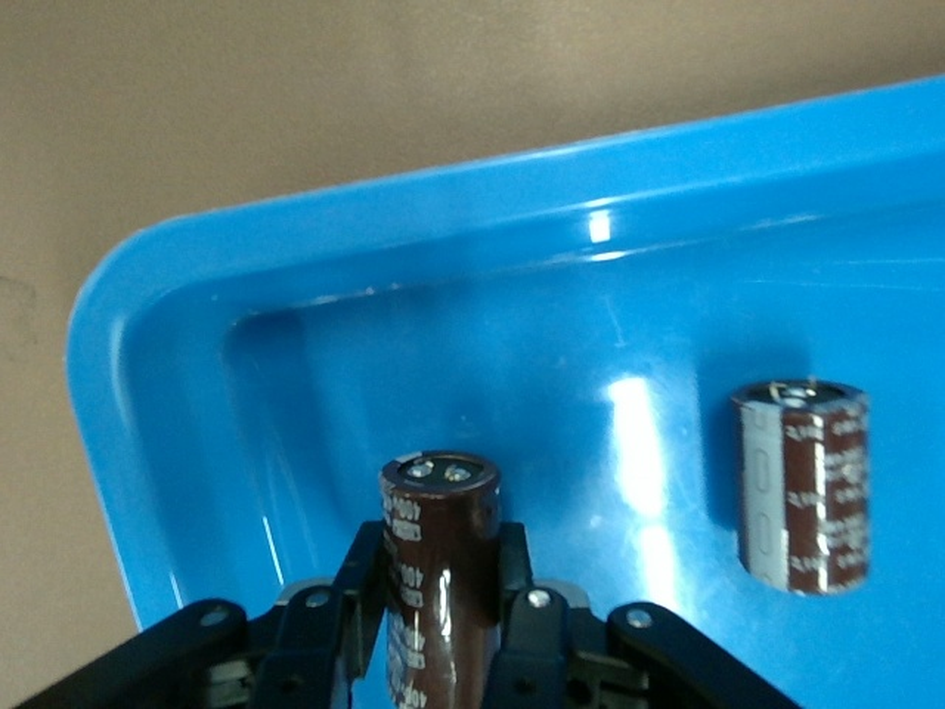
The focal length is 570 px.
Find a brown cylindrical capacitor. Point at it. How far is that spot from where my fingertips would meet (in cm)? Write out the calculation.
Where the fingertips would meet: pixel (441, 577), depth ~ 16.4 cm
Brown cylindrical capacitor: pixel (805, 461), depth ~ 12.8 cm
Forward = object depth - fingertip depth = 12.8 - 16.4 = -3.6 cm
Right of the fingertips ~ 8.4 cm
Down from the fingertips ~ -4.0 cm
Total distance = sqrt(forward**2 + right**2 + down**2) = sqrt((-3.6)**2 + 8.4**2 + (-4.0)**2) = 10.0 cm
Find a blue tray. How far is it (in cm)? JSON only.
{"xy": [555, 310], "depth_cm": 15.2}
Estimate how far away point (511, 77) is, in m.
0.146
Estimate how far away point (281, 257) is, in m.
0.124
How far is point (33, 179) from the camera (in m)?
0.154
